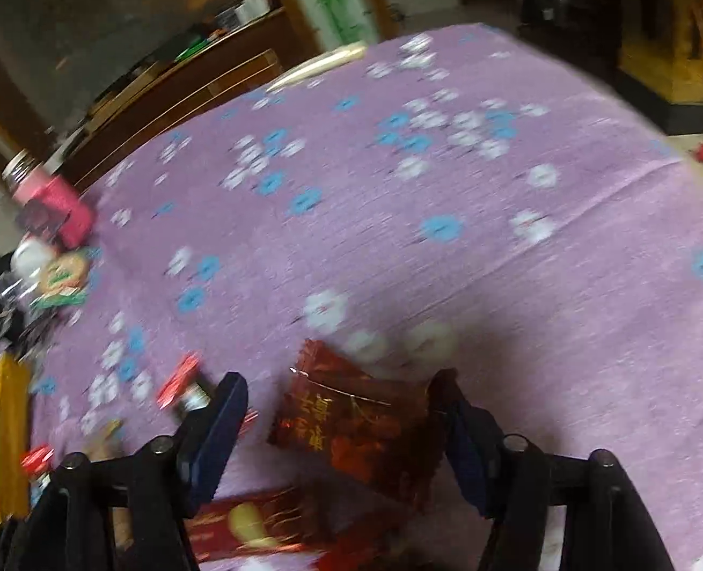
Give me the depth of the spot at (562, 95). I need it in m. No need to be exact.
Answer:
I'd say 0.20 metres.
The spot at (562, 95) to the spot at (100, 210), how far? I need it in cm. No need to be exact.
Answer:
Around 62 centimetres, point to point.
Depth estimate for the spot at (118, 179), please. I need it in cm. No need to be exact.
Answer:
Around 44 centimetres.
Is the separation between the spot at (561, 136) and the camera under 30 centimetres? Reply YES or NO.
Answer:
YES
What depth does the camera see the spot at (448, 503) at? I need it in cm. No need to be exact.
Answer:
I'd estimate 10 centimetres.
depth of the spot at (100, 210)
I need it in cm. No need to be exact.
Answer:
The depth is 41 centimetres.
